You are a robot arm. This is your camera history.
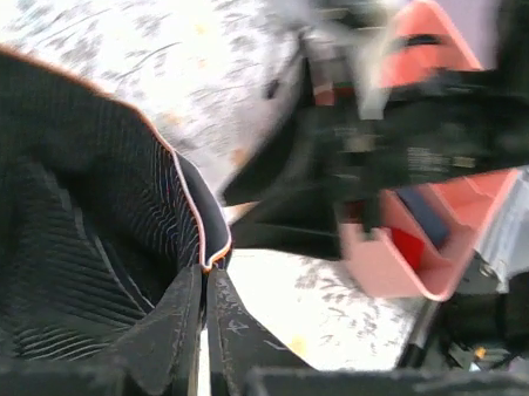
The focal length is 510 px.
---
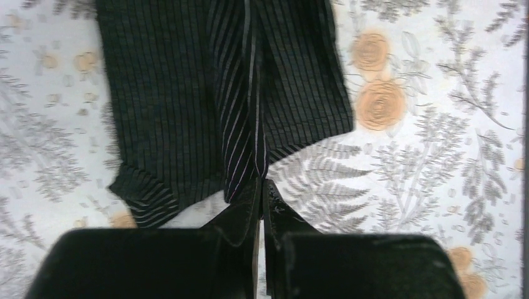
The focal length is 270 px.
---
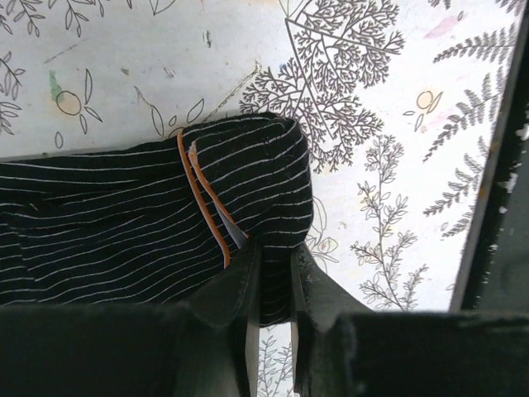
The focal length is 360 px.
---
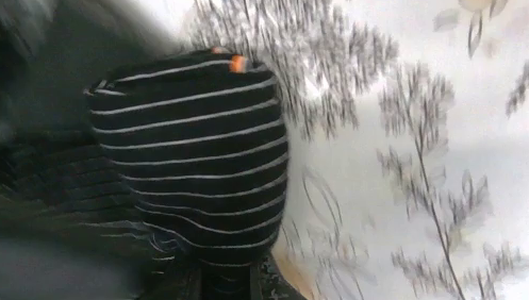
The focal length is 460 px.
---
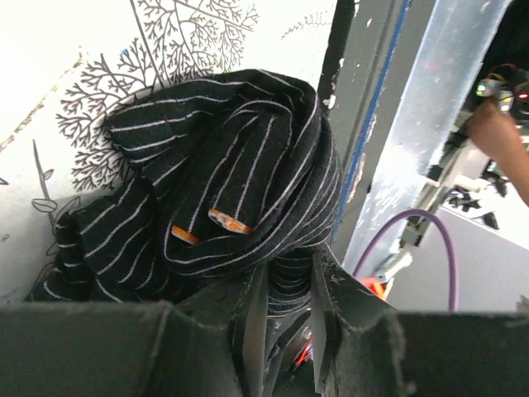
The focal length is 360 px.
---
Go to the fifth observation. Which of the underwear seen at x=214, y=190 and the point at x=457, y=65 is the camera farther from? the point at x=457, y=65
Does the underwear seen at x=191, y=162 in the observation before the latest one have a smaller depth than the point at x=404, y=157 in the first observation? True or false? true
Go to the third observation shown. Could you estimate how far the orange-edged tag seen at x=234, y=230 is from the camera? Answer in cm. approx. 13.5 cm
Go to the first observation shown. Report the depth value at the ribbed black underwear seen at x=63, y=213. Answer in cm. approx. 32.2 cm
